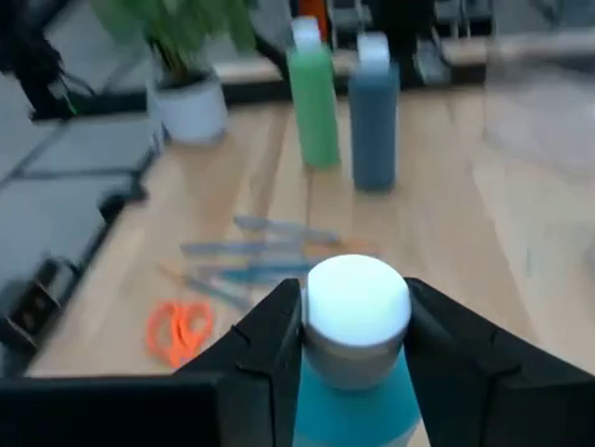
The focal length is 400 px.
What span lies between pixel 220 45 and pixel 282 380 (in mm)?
527

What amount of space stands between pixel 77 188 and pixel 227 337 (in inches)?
95.55

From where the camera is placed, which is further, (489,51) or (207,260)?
(489,51)

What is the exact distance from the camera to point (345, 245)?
0.41m

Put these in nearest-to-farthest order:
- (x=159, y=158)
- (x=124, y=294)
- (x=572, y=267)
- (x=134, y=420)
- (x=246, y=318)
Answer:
(x=134, y=420), (x=246, y=318), (x=572, y=267), (x=124, y=294), (x=159, y=158)

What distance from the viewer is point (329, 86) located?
0.45 m

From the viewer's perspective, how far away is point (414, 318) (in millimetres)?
90

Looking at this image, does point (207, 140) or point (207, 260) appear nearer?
point (207, 260)

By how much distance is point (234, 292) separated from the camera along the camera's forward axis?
0.38m

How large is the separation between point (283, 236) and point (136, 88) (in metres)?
0.49

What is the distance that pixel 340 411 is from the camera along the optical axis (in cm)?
10.1

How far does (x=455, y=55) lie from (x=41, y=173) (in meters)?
2.38

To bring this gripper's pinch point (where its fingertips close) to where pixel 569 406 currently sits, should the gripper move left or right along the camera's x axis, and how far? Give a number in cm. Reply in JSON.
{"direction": "right", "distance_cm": 1.7}

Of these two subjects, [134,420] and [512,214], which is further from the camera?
[512,214]

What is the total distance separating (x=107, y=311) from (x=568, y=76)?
71.1cm

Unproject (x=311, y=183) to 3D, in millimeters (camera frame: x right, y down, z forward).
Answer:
(18, -49, 493)

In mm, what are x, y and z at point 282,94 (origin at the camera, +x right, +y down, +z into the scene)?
(-25, -213, 666)

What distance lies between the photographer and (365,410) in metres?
0.10

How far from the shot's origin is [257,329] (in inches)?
2.94

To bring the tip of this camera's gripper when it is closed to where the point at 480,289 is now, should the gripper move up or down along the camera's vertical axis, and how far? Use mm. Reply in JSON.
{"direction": "down", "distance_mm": 39}

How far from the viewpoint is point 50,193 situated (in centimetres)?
217.2

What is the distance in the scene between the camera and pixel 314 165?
1.695ft

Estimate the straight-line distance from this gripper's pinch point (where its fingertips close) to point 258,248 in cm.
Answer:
31.7

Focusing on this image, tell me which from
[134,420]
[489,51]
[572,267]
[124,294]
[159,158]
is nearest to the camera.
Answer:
[134,420]

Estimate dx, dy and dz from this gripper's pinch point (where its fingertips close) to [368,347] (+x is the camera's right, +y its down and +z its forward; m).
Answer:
(0.001, 0.007, -0.023)

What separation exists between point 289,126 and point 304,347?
0.54m

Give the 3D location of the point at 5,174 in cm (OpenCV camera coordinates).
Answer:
(-175.7, -29.5, 245.3)
